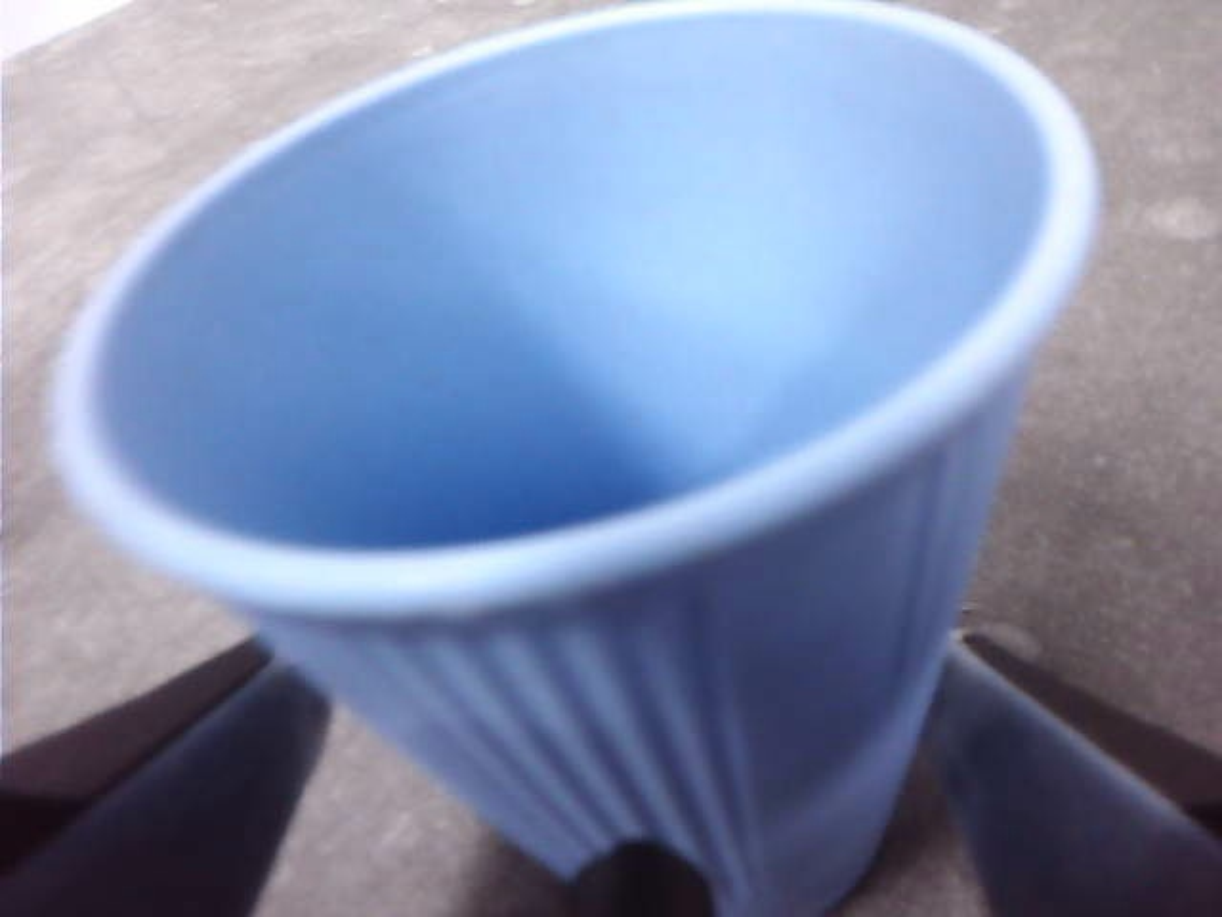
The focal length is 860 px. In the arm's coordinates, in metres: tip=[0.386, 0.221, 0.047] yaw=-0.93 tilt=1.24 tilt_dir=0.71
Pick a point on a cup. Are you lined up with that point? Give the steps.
Cup: at (631, 480)
Where the gripper would land if it went straight down: (653, 731)
Offset right in the picture ≈ 0.003 m
Offset up in the picture ≈ 0.022 m
Picture right, in the arm's axes = (cos(yaw), sin(yaw)) = (cos(-0.93), sin(-0.93)) = (0.598, -0.802)
Picture up, in the arm's axes = (-sin(yaw), cos(yaw)) = (0.802, 0.598)
Move = offset right × picture right + offset up × picture up = 0.003 × (0.598, -0.802) + 0.022 × (0.802, 0.598) = (0.019, 0.011) m
New position = tip + move = (0.386, 0.221) + (0.019, 0.011) = (0.405, 0.232) m
Distance to move = √(0.019² + 0.011²) = 0.022 m
Lined up (within 0.02 m)? 0.022 ≥ 0.02, so no
